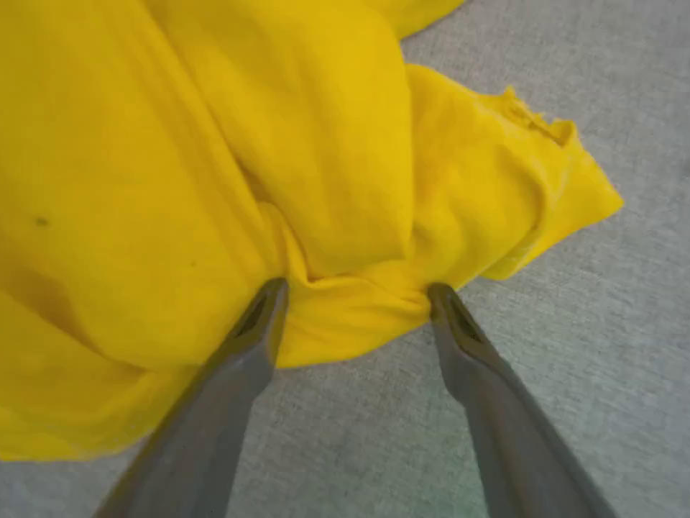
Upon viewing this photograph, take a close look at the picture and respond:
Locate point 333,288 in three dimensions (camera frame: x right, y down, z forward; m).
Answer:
(-0.003, 0.008, 0.100)

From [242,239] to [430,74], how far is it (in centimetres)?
6.5

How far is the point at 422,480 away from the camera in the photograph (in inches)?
3.80

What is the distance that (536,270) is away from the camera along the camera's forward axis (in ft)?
0.342

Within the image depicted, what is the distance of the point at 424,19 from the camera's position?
11.5cm

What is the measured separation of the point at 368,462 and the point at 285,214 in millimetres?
71

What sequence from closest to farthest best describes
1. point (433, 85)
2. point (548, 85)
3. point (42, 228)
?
1. point (42, 228)
2. point (433, 85)
3. point (548, 85)

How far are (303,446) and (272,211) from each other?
0.066m

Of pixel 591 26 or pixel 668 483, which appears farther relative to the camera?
pixel 591 26

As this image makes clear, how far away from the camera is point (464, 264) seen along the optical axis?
0.315ft

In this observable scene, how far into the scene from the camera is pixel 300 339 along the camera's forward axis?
10.1 cm

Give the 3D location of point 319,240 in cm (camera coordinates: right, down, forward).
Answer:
(-0.6, -0.5, 8.8)

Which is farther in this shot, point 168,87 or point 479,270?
point 479,270

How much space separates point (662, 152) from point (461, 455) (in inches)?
4.44

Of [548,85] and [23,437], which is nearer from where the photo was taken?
[23,437]

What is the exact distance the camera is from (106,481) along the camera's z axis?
10.2 centimetres

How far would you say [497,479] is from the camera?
6.3 centimetres

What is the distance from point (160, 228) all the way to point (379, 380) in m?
0.070

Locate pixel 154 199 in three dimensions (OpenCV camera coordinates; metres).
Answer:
(-0.041, -0.013, 0.075)

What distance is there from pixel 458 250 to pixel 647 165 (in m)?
0.073

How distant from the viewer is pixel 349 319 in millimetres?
101

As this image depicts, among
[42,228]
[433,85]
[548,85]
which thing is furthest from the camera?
[548,85]

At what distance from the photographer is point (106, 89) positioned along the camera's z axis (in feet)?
0.219
